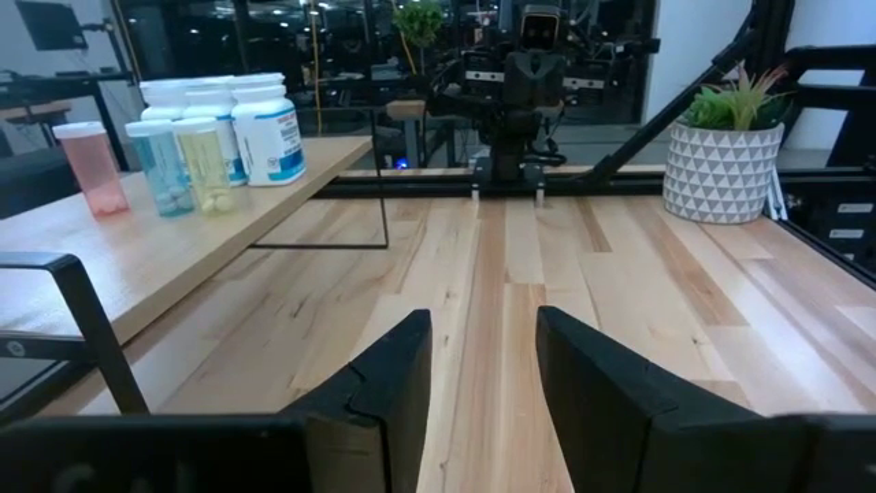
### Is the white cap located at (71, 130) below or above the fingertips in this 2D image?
Above.

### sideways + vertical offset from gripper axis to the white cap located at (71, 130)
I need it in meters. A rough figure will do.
Left by 0.25m; up by 0.03m.

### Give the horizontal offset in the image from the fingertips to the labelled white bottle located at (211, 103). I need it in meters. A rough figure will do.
Left by 0.19m.

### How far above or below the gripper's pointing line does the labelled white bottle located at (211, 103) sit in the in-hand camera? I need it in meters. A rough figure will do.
Up by 0.05m.

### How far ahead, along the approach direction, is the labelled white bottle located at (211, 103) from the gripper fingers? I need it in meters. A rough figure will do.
0.27m.

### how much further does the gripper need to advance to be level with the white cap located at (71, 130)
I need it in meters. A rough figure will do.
0.20m.

